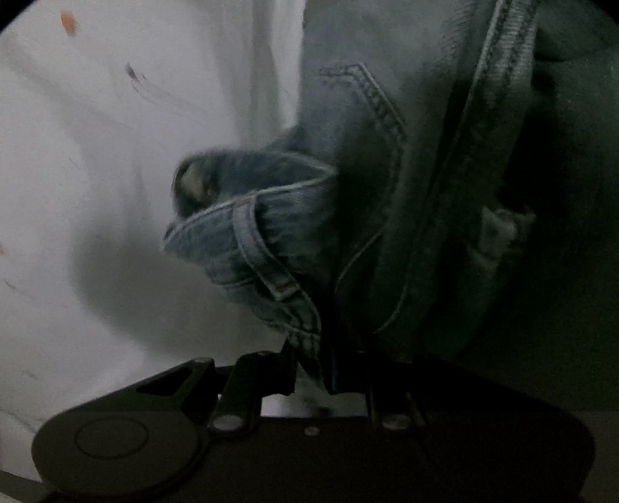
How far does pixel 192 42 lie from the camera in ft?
0.98

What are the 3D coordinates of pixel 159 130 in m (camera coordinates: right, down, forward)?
(-0.228, -0.194, 0.357)

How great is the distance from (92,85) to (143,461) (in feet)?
1.61

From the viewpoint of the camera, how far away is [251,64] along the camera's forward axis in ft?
1.14

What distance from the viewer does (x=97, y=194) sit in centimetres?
37.0

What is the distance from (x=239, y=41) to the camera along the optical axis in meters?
0.32

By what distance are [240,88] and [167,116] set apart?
115mm

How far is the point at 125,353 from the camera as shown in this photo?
0.53 metres

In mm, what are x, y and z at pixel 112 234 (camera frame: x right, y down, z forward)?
(-343, -45, 410)

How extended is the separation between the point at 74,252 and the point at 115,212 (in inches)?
5.05

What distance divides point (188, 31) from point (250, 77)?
125mm

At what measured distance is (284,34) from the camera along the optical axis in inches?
13.47

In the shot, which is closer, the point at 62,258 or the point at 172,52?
the point at 172,52

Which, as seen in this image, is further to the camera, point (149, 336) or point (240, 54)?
point (149, 336)

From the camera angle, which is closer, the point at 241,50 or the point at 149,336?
the point at 241,50

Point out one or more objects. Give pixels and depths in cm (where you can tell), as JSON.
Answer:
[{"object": "folded waistband", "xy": [252, 231]}, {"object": "white sheet", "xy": [96, 174], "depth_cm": 35.5}]

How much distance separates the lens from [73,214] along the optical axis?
36.8 centimetres

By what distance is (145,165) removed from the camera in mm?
377
